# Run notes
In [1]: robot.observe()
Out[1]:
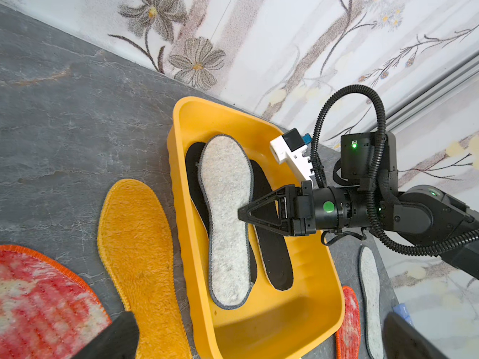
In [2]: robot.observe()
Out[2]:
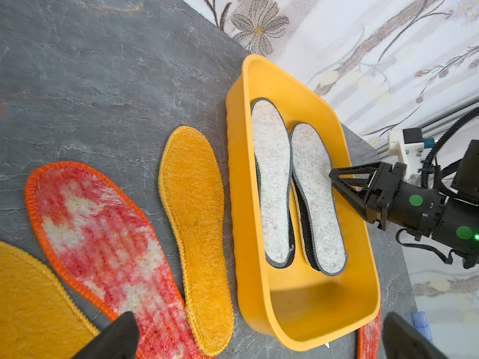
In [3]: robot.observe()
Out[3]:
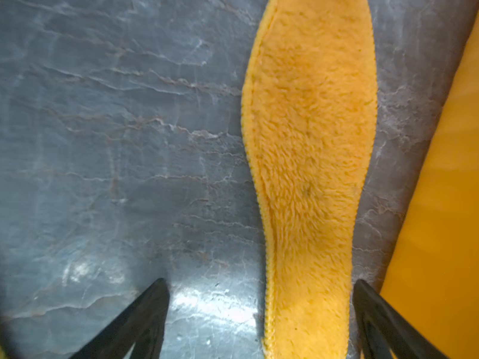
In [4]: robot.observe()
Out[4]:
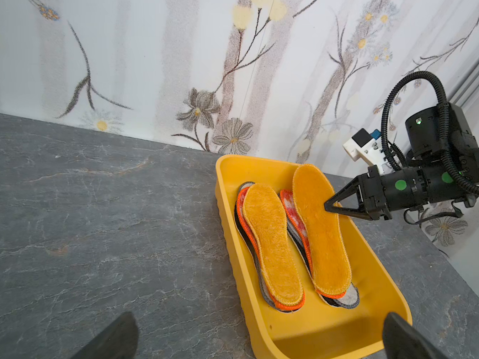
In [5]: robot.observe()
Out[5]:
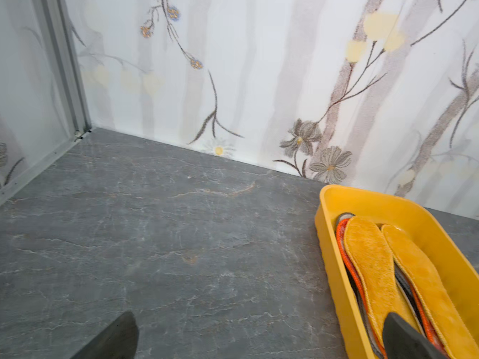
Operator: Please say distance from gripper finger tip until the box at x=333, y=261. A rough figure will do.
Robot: 27 cm
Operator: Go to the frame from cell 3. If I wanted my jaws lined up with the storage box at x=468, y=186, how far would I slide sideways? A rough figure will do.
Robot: right: 10 cm
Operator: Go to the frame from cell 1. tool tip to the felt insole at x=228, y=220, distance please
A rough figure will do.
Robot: 24 cm
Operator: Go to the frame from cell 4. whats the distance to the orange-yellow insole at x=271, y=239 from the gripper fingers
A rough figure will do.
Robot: 28 cm
